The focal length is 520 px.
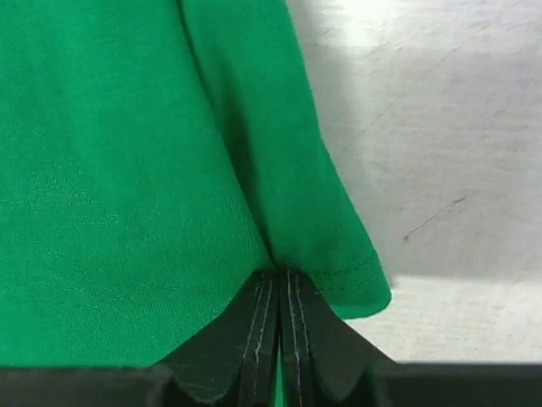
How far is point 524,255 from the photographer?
0.141 m

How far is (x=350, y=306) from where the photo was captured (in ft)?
0.499

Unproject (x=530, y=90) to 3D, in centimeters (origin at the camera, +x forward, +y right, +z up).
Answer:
(11.9, 6.1, 2.6)

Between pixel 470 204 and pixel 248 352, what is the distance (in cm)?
7.9

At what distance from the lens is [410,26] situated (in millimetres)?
117

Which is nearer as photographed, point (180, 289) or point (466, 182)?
point (466, 182)

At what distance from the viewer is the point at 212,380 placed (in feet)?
0.232

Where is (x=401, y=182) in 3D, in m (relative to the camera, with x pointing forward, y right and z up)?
(0.137, 0.035, 0.006)

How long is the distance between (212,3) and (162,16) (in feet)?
0.041

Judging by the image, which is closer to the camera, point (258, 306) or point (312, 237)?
point (258, 306)

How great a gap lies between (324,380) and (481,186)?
86mm

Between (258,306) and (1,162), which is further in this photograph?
(1,162)

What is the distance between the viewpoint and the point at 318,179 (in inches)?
5.22

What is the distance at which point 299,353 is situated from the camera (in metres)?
0.087

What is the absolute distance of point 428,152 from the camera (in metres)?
0.132

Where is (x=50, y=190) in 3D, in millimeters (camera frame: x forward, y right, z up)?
(146, -62, 4)

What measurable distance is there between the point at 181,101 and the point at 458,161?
72 mm

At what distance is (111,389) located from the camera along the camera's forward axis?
3.3 cm

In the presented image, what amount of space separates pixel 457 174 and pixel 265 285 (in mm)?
58

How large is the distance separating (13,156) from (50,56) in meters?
0.032

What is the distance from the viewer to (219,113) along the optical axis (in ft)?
0.430
